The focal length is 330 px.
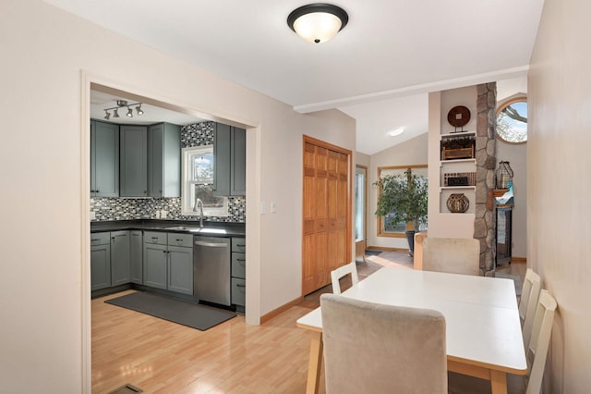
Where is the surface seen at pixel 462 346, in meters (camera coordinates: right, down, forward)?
(0.66, 0.59, 1.32)

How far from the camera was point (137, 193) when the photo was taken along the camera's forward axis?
5141 millimetres

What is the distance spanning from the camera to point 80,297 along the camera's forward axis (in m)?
2.00

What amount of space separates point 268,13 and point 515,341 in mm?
2065

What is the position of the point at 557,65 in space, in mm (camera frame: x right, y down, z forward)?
(1203, -605, 1529)

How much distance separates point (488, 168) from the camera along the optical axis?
4.49 m

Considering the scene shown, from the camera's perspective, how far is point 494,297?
198cm

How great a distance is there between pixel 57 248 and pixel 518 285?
5.69m

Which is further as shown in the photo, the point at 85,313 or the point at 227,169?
the point at 227,169

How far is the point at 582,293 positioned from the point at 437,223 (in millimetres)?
3829

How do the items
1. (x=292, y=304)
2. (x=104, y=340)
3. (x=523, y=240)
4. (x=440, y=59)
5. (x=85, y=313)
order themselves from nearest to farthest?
(x=85, y=313)
(x=440, y=59)
(x=104, y=340)
(x=292, y=304)
(x=523, y=240)

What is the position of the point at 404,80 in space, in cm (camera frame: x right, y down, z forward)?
(100, -107, 306)

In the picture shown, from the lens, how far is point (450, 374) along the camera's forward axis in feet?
7.61

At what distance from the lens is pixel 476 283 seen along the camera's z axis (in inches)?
91.7

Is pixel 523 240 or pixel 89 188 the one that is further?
pixel 523 240

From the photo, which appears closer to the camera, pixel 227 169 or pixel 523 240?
pixel 227 169

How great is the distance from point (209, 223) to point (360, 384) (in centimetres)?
398

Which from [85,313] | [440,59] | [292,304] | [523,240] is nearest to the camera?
[85,313]

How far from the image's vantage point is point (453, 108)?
476 centimetres

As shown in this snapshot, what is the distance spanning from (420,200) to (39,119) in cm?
695

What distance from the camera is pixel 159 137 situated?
5.07m

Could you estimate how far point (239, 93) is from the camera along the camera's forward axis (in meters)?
3.23

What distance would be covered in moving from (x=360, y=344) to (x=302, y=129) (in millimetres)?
3329
